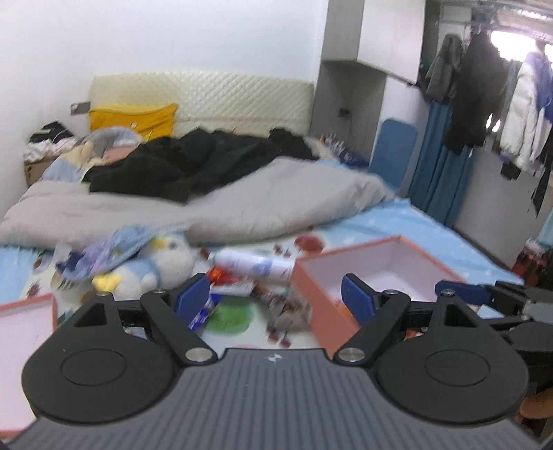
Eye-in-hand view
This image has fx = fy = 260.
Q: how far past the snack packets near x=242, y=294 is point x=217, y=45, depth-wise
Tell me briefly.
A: 1.099 metres behind.
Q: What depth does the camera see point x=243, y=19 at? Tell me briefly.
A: Roughly 1.615 metres.
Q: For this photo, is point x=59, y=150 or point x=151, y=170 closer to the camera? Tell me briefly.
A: Should be point x=151, y=170.
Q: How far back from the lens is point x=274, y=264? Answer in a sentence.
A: That's 0.592 metres.
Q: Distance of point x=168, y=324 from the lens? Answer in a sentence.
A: It's roughly 0.072 metres from the lens.
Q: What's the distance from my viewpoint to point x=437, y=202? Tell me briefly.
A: Close to 2.245 metres.
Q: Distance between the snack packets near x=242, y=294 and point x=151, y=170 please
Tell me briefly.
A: Straight line: 0.493 metres.
